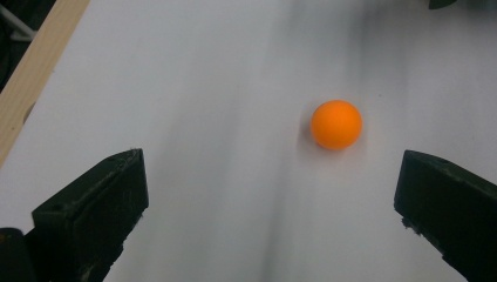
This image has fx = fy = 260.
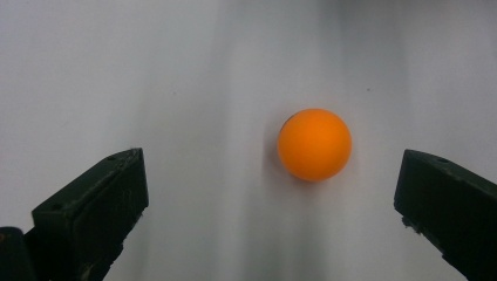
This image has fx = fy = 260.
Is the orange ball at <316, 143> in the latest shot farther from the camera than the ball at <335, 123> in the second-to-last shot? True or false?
False
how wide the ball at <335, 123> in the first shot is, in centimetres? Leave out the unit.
4.0
